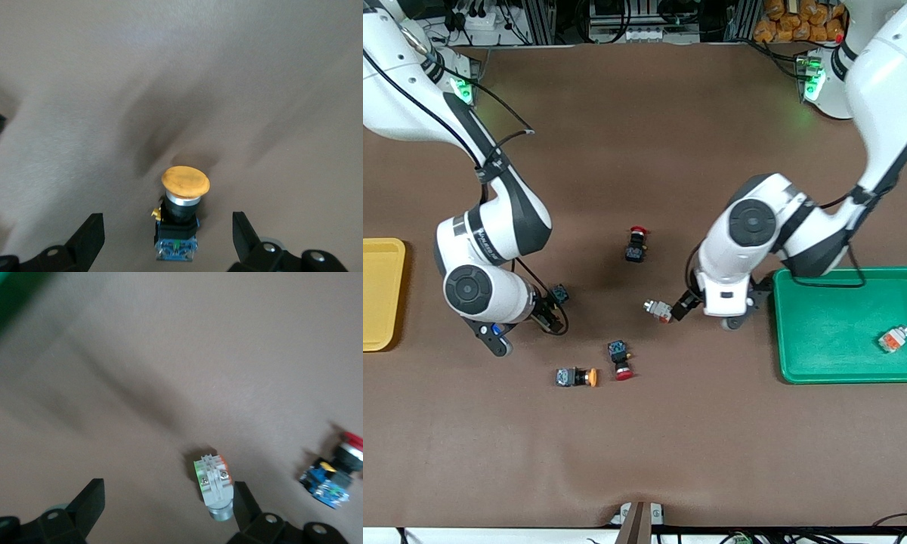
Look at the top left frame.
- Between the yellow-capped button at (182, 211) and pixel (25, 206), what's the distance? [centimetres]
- 13.8 cm
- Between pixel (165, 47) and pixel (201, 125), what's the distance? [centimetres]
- 6.7 cm
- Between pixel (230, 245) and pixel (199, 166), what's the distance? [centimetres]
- 9.9 cm
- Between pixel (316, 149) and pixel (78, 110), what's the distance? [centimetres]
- 20.9 cm
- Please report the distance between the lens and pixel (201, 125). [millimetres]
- 183 mm
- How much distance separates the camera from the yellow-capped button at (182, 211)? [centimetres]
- 17.4 cm
